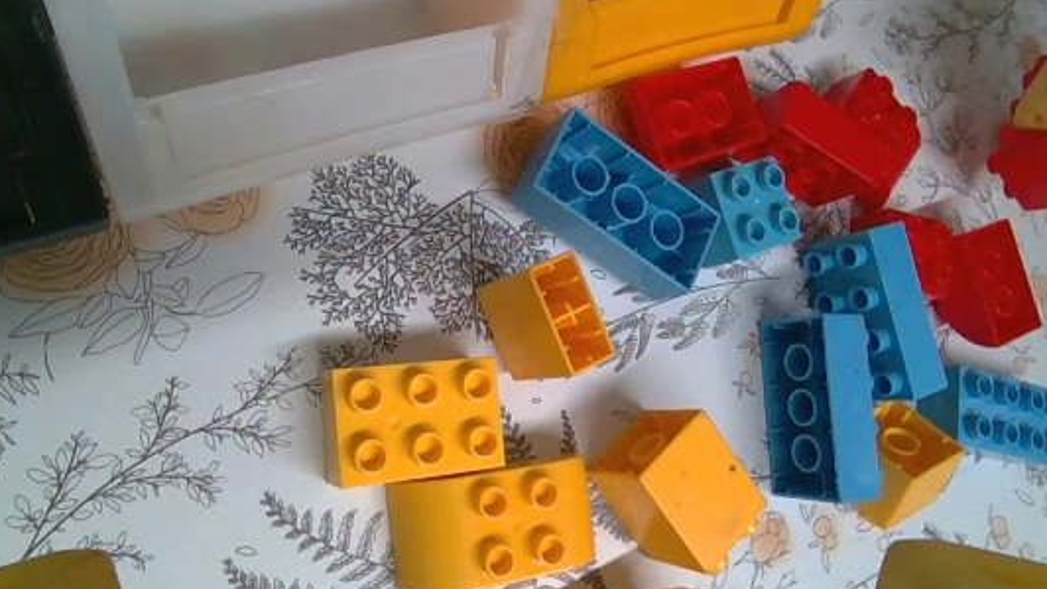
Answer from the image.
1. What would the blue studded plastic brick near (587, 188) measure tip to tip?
66 mm
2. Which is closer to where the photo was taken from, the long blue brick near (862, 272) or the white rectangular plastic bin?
the white rectangular plastic bin
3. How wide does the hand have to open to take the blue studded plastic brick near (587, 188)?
37 mm
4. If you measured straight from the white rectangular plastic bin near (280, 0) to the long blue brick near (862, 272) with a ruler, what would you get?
220 mm
